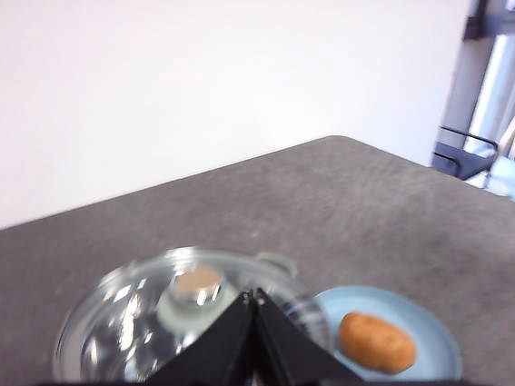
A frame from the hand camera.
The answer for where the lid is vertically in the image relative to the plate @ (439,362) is up.
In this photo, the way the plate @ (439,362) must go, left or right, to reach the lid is left.
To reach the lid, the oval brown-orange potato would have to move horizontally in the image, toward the left.
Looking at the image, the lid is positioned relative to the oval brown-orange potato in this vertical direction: up.
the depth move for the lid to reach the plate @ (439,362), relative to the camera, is farther
